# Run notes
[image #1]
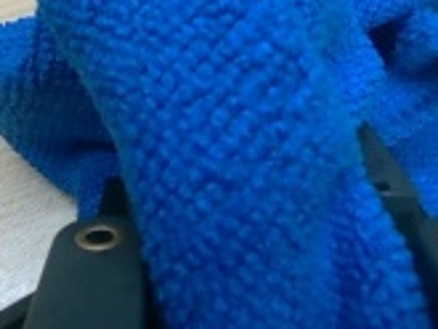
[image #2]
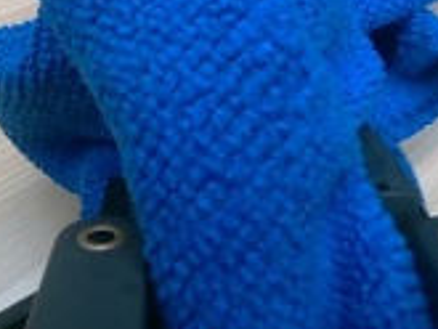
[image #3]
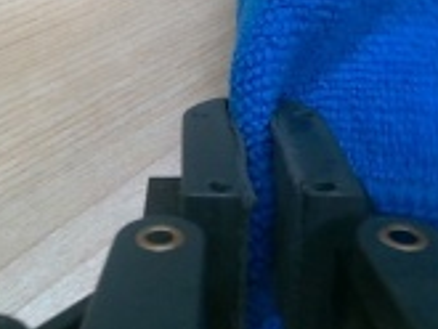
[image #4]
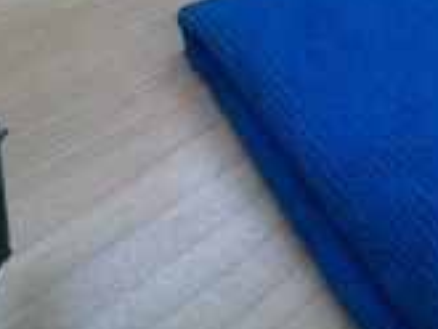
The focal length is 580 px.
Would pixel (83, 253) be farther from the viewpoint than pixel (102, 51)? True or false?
False.

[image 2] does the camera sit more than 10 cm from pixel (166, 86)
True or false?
False.

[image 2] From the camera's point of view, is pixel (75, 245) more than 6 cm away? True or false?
True.

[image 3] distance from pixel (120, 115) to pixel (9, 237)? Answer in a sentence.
The vector from pixel (120, 115) to pixel (9, 237) has a length of 4.3 cm.

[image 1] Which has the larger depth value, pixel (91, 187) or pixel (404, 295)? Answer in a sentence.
Out of pixel (91, 187) and pixel (404, 295), the one further from the camera is pixel (91, 187).

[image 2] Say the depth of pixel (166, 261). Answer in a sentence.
Pixel (166, 261) lies at roughly 7.1 cm from the camera.

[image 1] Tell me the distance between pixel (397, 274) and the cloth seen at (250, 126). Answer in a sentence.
A straight line from pixel (397, 274) to the cloth seen at (250, 126) would be 2.5 cm long.

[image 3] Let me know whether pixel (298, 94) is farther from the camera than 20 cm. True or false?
False.

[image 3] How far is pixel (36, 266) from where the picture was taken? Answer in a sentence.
Seen from the camera, pixel (36, 266) lies at a depth of 13.5 cm.

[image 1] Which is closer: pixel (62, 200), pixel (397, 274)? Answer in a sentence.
Comparing pixel (62, 200) and pixel (397, 274), the smaller distance from the camera belongs to pixel (397, 274).

